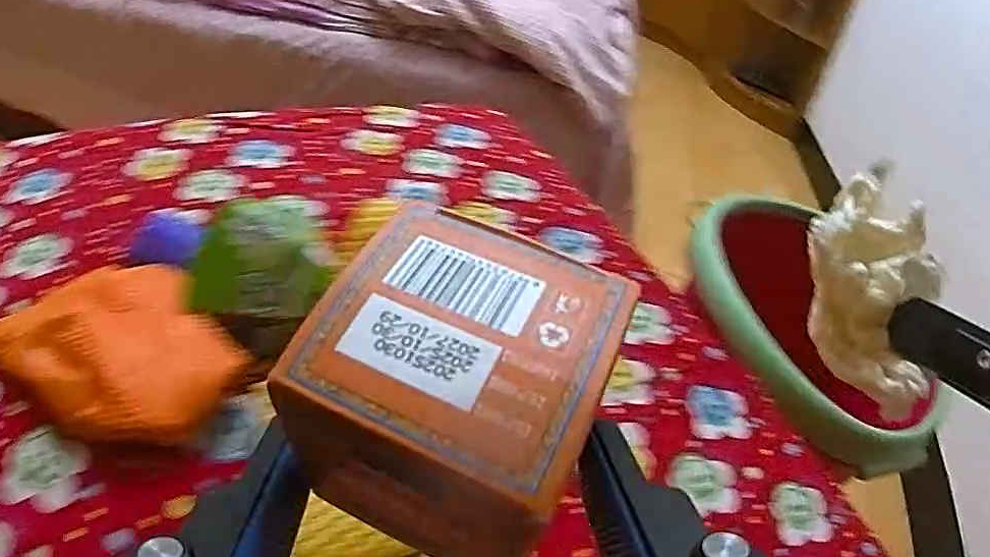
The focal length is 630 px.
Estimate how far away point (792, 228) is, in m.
0.484
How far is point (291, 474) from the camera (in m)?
0.097
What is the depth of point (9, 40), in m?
1.062
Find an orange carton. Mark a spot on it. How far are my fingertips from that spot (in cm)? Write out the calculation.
Where the fingertips would meet: at (450, 433), depth ≈ 13.1 cm
Orange carton: at (439, 389), depth ≈ 8.5 cm
Forward = object depth - fingertip depth = 8.5 - 13.1 = -4.6 cm
Right of the fingertips ≈ -0.1 cm
Down from the fingertips ≈ -1.8 cm
Total distance = sqrt(forward^2 + right^2 + down^2) = sqrt((-4.6)^2 + (-0.1)^2 + (-1.8)^2) = 4.9 cm
